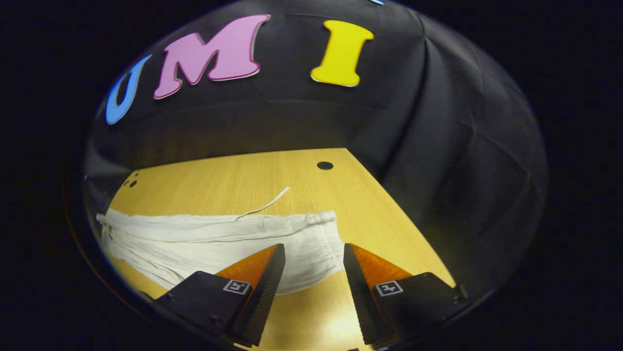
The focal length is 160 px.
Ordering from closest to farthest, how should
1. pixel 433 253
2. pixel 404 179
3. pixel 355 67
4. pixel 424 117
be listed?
pixel 433 253
pixel 355 67
pixel 424 117
pixel 404 179

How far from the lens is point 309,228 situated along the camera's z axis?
29.8 cm

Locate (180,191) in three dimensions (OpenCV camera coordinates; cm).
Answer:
(-41.5, 4.2, 36.1)

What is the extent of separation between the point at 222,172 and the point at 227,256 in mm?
346

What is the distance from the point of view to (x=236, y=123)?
0.431 metres

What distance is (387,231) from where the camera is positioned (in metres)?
0.313

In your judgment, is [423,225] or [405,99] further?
[423,225]

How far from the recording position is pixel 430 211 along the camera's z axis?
60.7cm

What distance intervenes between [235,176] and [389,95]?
0.635 metres

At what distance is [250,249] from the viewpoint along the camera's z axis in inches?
9.68

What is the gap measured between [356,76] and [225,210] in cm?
57.5

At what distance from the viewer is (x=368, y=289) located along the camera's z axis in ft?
0.214

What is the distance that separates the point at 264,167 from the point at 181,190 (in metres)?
0.305

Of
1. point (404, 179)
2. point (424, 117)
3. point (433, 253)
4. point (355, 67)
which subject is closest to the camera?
point (433, 253)

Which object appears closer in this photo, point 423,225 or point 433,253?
point 433,253

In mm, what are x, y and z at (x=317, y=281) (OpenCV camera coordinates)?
(8, 188, 205)

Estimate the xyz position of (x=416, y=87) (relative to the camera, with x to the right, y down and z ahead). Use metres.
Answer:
(0.430, -0.431, 0.423)

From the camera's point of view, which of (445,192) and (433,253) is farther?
(445,192)

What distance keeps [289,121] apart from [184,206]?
43.6cm

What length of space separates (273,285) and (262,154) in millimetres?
600

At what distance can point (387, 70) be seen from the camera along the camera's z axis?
365 millimetres

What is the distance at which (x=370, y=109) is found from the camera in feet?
1.611

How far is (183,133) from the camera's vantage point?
0.392 metres
